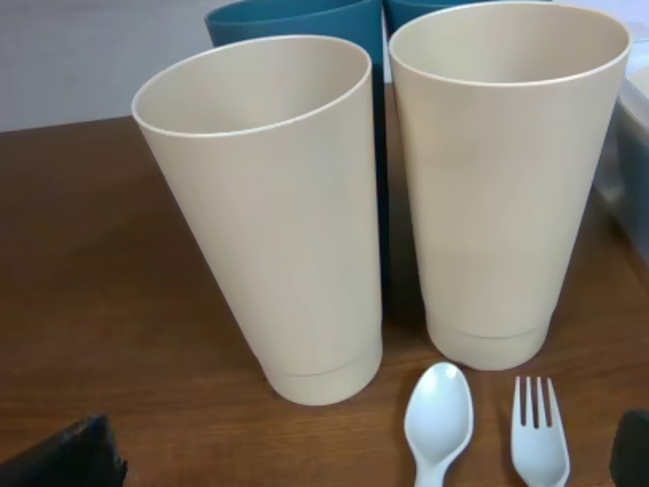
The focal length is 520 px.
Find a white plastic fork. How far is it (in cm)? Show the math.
Location: (538, 438)
Endpoints: (512, 459), (568, 459)
Span in the image = 568 − 512 = 56 px
Real span ≈ 2.5 cm
Distance = focal length × real span ÷ span in the image = 520 × 2.5 ÷ 56 = 23.2 cm
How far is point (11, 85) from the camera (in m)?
0.587
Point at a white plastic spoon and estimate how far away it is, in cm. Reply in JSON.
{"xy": [439, 412], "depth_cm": 25.7}
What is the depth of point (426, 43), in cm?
22.7
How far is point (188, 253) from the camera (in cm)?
39.3
